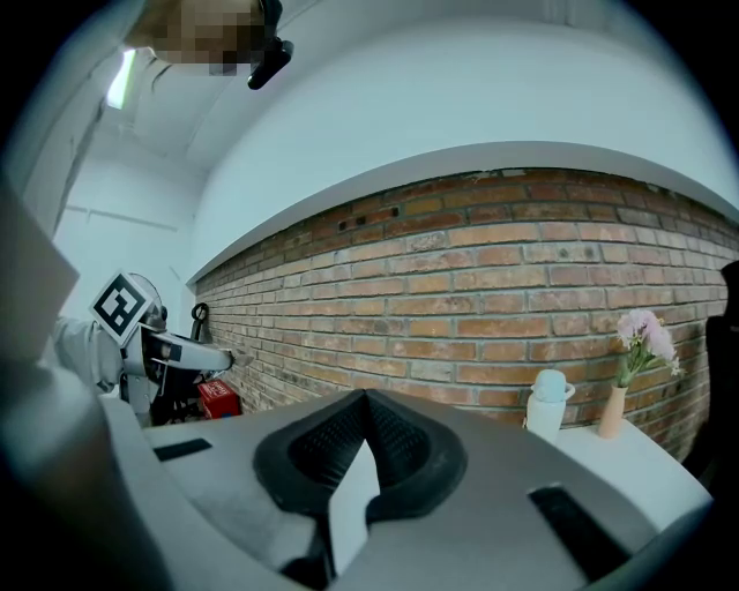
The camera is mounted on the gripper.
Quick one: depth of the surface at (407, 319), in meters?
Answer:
0.458 meters
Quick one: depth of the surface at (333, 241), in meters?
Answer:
0.595 meters
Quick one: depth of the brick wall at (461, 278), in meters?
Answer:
0.402 meters
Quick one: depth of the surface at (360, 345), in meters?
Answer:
0.517 meters
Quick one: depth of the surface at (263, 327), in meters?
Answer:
0.761 meters
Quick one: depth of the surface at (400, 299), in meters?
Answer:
0.471 meters
